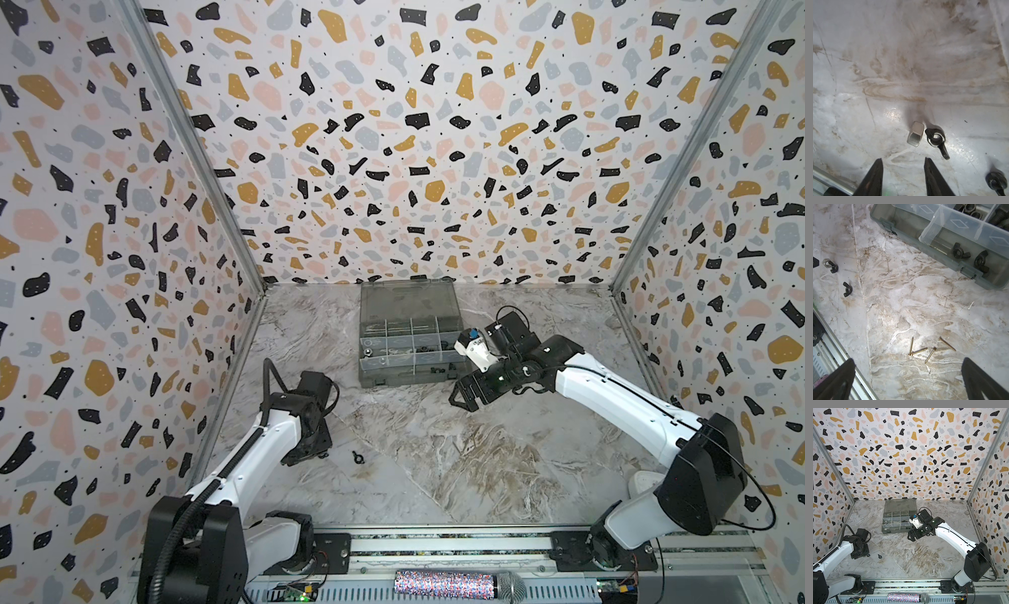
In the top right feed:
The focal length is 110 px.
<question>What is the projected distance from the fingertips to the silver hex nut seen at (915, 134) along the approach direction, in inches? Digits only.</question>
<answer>1</answer>
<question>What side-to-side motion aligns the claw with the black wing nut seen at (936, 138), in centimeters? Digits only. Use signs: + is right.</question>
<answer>4</answer>
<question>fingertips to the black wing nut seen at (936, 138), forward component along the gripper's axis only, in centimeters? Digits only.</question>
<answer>4</answer>
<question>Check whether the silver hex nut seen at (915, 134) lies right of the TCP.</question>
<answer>Yes.</answer>
